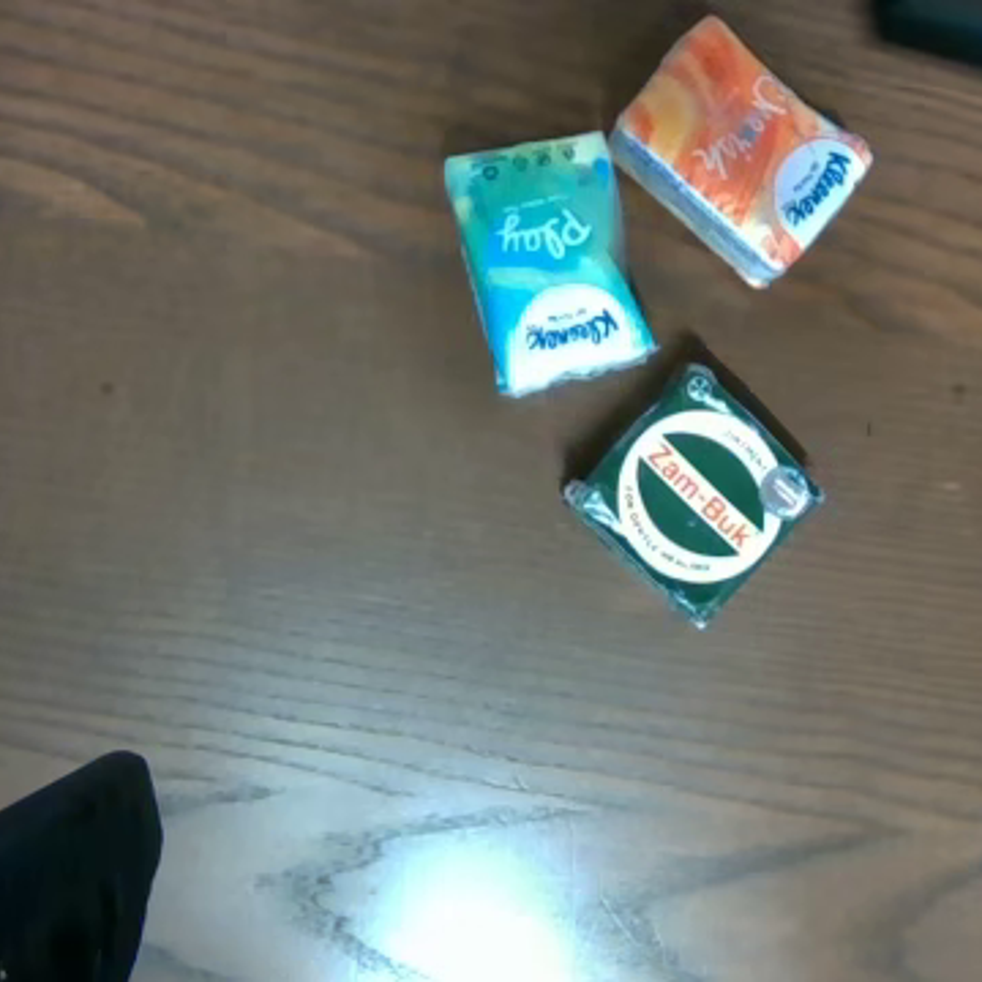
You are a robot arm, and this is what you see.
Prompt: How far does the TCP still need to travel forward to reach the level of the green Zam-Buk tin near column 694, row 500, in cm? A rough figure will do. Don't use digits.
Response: nineteen centimetres

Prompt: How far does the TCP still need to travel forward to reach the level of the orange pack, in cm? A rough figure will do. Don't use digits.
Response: twenty-three centimetres

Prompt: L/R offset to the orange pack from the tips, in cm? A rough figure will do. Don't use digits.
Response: five centimetres to the right

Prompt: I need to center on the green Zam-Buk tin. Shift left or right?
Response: right

